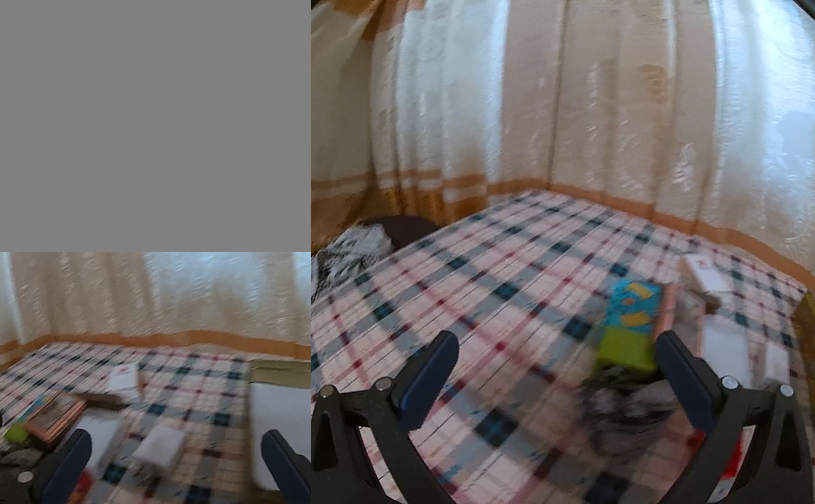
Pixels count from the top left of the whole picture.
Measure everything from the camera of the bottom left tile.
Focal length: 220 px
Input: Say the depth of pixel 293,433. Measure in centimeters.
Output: 19.9 cm
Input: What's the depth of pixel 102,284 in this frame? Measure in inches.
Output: 17.5 in
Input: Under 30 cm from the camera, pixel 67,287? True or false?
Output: False
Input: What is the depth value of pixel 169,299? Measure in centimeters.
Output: 39.9 cm
